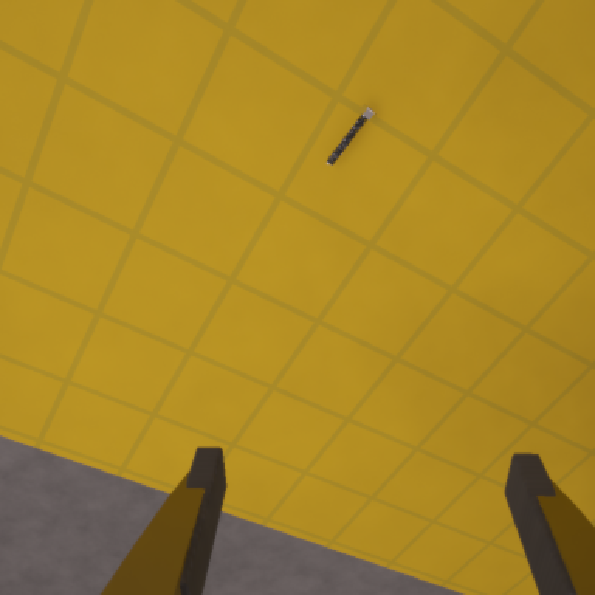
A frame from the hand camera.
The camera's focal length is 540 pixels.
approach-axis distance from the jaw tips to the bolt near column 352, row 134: 128mm
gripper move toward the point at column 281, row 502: left by 41mm / down by 172mm / forward by 137mm
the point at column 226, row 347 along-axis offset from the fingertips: 131mm
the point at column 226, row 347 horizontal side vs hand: left
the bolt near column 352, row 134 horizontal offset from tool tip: left by 2mm
